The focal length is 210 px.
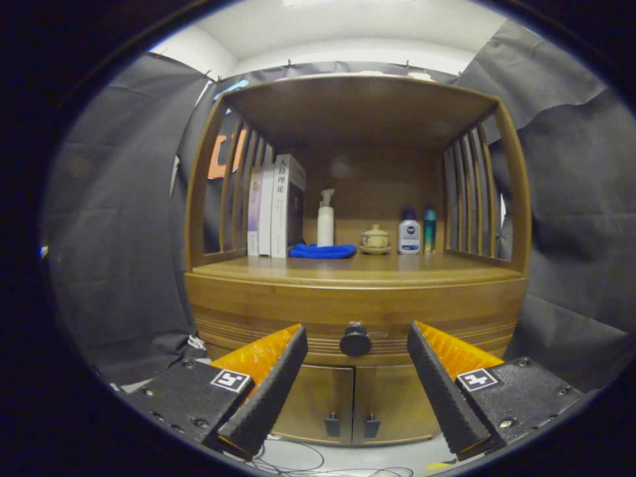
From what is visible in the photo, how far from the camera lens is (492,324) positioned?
0.21 m

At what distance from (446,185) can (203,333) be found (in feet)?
2.34

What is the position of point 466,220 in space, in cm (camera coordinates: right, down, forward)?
(34.8, -5.1, 41.7)

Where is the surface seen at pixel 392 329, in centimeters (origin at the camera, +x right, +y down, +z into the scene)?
(9.0, 13.4, 23.6)

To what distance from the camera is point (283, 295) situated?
0.858 feet

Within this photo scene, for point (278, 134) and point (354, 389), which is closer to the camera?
point (354, 389)

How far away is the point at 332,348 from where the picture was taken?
0.823 feet

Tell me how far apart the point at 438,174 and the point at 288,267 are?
1.723 ft

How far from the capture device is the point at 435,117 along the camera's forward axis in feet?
1.14

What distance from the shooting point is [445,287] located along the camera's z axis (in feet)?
0.73

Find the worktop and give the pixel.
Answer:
[354,269]

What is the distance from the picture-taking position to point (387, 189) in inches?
22.65

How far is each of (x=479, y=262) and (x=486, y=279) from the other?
15.2cm

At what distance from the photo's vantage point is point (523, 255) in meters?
0.21

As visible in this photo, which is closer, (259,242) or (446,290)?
(446,290)

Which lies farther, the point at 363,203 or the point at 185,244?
the point at 363,203

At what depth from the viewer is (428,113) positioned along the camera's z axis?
0.34 meters

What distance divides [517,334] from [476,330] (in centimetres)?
68.1
